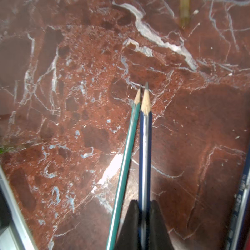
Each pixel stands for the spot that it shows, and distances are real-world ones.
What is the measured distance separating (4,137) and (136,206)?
7.75 inches

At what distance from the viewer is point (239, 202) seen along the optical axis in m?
0.090

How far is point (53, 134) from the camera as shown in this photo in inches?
6.69

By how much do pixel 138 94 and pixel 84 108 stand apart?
0.063 meters

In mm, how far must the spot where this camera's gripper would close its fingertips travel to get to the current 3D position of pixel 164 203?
30

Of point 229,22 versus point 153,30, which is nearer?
point 229,22

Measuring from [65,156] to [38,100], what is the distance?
3.04 inches

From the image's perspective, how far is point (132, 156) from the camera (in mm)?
131

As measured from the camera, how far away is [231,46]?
11.2 centimetres

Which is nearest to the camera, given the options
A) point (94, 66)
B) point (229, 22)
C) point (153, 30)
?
point (229, 22)

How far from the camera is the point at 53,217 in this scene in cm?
15.3

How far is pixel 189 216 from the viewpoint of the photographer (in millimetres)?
105

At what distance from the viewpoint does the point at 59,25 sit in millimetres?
195

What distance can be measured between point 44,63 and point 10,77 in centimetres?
5.9

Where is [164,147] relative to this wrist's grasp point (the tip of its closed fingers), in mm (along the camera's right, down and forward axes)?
(22, -33, 27)

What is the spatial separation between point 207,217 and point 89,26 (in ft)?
0.719

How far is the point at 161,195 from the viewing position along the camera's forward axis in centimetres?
11.5

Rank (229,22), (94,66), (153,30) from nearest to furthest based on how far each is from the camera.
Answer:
(229,22) → (153,30) → (94,66)

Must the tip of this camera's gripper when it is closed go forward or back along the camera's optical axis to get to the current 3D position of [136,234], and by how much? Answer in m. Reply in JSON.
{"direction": "back", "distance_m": 0.028}

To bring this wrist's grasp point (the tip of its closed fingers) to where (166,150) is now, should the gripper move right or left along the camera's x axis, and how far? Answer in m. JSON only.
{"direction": "right", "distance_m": 0.023}

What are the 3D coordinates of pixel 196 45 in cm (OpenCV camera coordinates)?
(6.7, -6.9, 12.3)

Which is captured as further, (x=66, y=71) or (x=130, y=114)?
(x=66, y=71)

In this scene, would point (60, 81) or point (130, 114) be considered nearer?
point (130, 114)

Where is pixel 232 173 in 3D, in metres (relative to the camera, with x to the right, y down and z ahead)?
(0.083, 0.035, 0.098)

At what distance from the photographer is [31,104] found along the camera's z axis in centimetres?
19.1

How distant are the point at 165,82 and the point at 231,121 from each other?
0.212 ft

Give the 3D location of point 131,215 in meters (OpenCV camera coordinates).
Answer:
(0.004, 0.047, 0.077)
